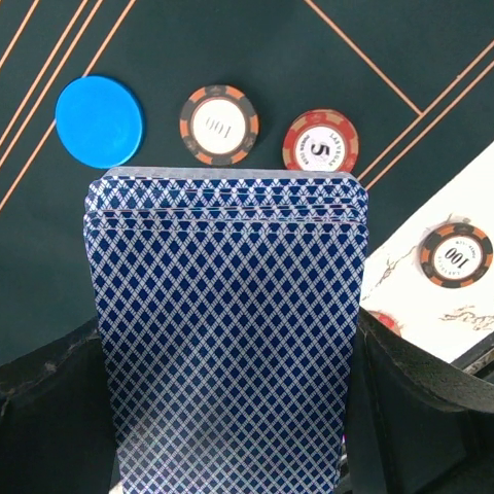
Now determine: the blue diamond-backed card deck at pixel (x=225, y=249) or the blue disc at pixel (x=98, y=112), which is farther from the camera?
The blue disc.
10 centimetres wide hole, the blue disc at pixel (x=98, y=112) pass or not
Yes.
How far is the blue diamond-backed card deck at pixel (x=225, y=249) located from the blue disc at pixel (x=98, y=112)? No need to be exact. Don't use digits.
Eighteen centimetres.
